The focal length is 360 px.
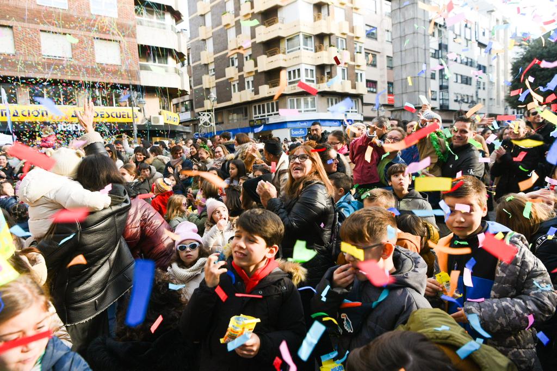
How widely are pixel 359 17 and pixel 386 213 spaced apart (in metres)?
35.4

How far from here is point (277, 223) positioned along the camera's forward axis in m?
2.32

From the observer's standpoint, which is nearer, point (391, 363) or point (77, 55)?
point (391, 363)

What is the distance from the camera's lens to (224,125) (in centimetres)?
3903

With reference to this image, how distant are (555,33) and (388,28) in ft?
106

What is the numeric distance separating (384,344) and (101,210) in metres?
2.26

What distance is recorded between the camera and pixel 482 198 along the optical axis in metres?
2.33

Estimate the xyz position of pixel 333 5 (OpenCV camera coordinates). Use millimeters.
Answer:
(4738, -15426, 30969)

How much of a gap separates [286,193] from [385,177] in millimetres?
2040

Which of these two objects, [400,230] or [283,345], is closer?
[283,345]

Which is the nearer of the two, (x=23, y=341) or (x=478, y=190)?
(x=23, y=341)

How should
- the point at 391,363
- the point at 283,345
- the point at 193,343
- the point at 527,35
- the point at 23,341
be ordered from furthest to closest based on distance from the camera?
the point at 527,35 > the point at 193,343 > the point at 283,345 > the point at 23,341 > the point at 391,363

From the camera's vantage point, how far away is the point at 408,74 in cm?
3678

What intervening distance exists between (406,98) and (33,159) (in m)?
39.5

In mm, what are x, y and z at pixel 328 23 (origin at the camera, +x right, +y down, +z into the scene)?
(4263, -13757, 30578)

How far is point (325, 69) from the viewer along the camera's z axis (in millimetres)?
31703

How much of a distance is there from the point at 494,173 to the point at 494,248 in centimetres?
383

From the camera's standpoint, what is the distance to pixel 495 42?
35.5 metres

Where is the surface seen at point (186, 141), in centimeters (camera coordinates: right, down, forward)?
(-342, -164, 1348)

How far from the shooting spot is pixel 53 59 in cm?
2144

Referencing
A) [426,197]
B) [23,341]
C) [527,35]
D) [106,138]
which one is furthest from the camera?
[106,138]

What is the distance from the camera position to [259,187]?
323cm

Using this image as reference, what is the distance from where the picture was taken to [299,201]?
115 inches
